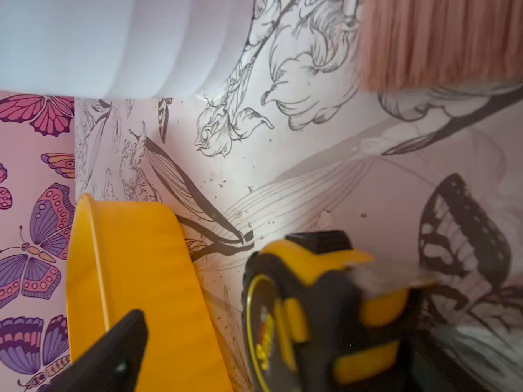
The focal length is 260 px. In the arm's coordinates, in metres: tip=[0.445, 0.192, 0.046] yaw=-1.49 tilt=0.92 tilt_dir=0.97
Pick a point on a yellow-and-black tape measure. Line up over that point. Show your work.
Yellow-and-black tape measure: pixel (299, 311)
Spot straight below the gripper: (264, 324)
Error right in the image ≈ 0.024 m
Error up in the image ≈ 0.014 m
Image right, in the arm's axes = (cos(yaw), sin(yaw)) = (cos(-1.49), sin(-1.49)) = (0.081, -0.997)
Image up, in the arm's axes = (-sin(yaw), cos(yaw)) = (0.997, 0.081)
Move = error right × image right + error up × image up = 0.024 × (0.081, -0.997) + 0.014 × (0.997, 0.081) = (0.016, -0.023) m
Target = tip + move = (0.445, 0.192) + (0.016, -0.023) = (0.461, 0.169) m
Distance to move = √(0.016² + (-0.023)²) = 0.028 m
Lined up before moving (within 0.02 m)? 0.028 ≥ 0.02, so no
